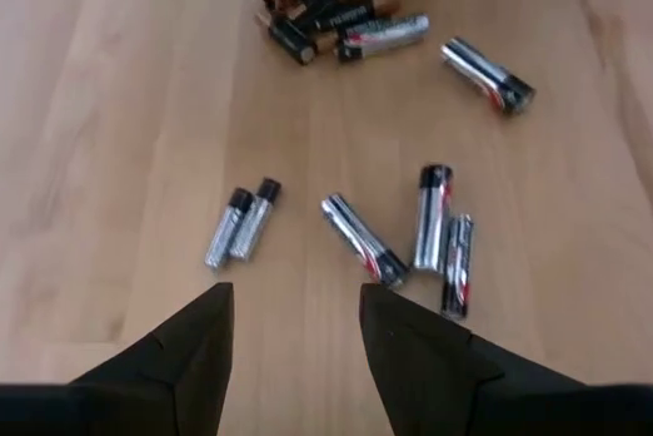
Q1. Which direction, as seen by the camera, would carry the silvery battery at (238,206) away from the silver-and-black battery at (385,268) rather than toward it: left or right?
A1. Left.

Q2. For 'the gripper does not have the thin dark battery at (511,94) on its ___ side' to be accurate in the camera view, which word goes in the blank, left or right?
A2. Left.

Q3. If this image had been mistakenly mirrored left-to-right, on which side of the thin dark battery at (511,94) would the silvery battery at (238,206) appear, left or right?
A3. Right.

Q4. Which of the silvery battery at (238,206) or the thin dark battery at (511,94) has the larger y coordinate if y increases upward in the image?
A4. The thin dark battery.

